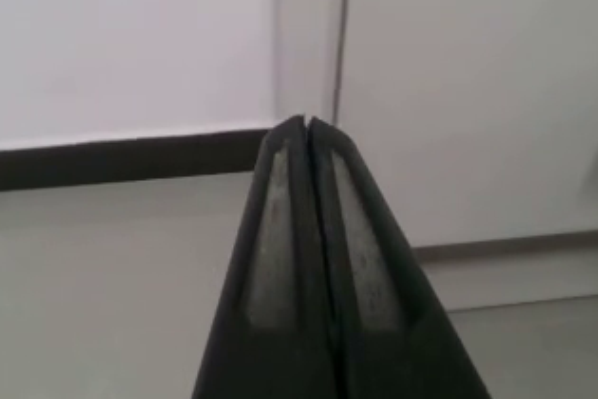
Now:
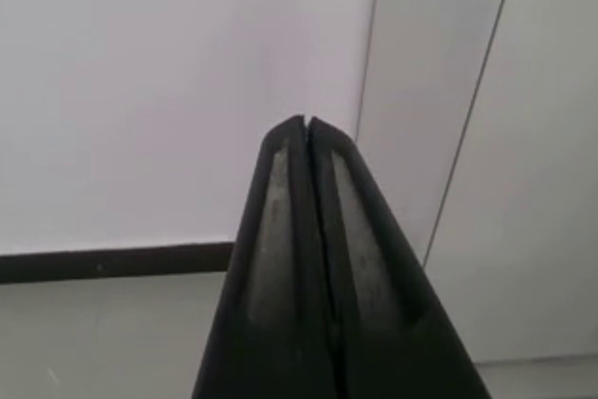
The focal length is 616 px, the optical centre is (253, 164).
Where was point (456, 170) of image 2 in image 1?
out of view
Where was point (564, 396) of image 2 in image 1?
[545, 302]
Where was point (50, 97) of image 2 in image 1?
out of view
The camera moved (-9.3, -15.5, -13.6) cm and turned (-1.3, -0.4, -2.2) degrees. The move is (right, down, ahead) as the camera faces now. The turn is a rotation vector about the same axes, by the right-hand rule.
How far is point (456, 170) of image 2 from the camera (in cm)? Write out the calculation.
In image 1: out of view, so can't triangulate
Depth ≈ 44.3 cm
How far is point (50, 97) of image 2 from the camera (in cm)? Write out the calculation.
In image 1: out of view, so can't triangulate
Depth ≈ 65.2 cm
